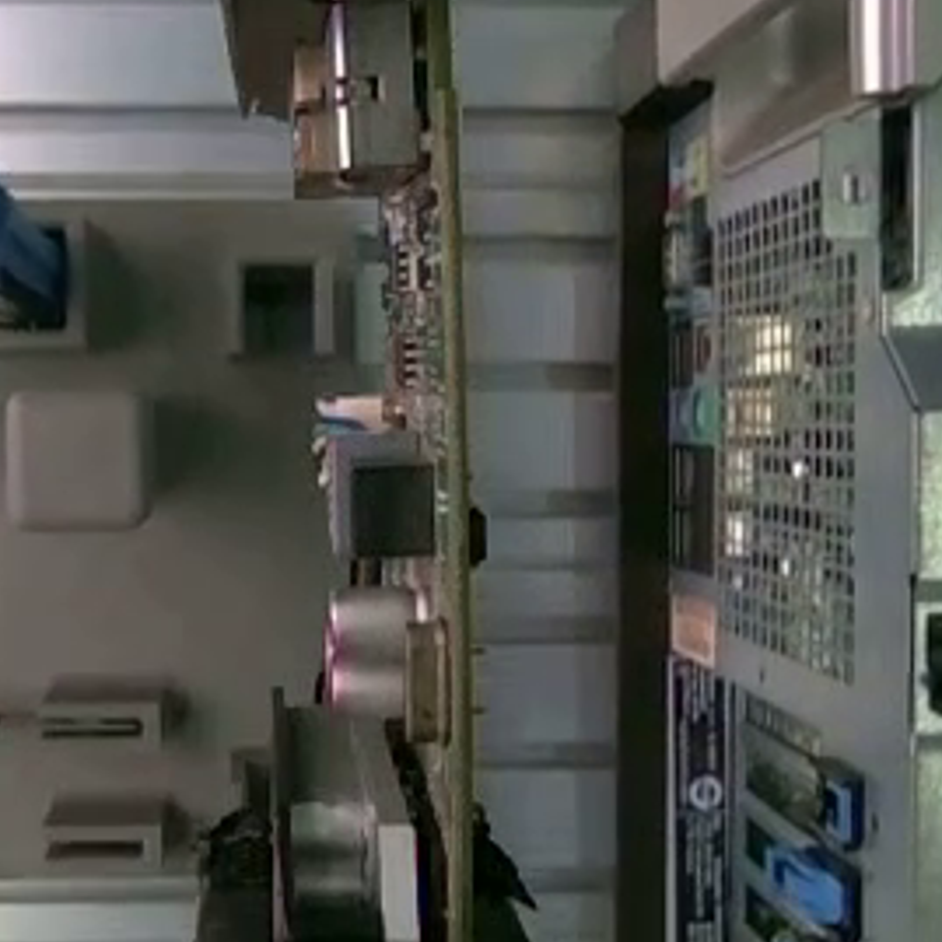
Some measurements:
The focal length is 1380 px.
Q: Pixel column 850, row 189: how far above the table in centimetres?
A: 15.5 centimeters
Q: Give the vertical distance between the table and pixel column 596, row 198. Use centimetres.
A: 0.0 centimeters
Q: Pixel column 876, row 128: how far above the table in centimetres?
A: 15.3 centimeters
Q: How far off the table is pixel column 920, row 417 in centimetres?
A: 16.8 centimeters
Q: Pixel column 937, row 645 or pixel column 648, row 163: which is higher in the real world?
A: pixel column 937, row 645
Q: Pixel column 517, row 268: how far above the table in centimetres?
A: 0.0 centimeters
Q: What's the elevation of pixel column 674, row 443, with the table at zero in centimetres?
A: 2.1 centimeters
